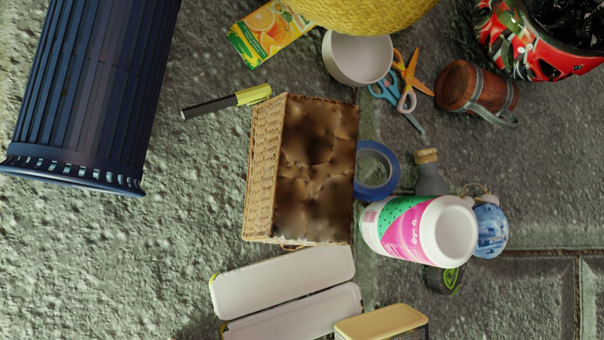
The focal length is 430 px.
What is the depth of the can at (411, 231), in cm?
58.7
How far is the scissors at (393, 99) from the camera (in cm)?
68.4
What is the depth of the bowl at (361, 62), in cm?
63.5
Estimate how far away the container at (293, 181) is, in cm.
55.9
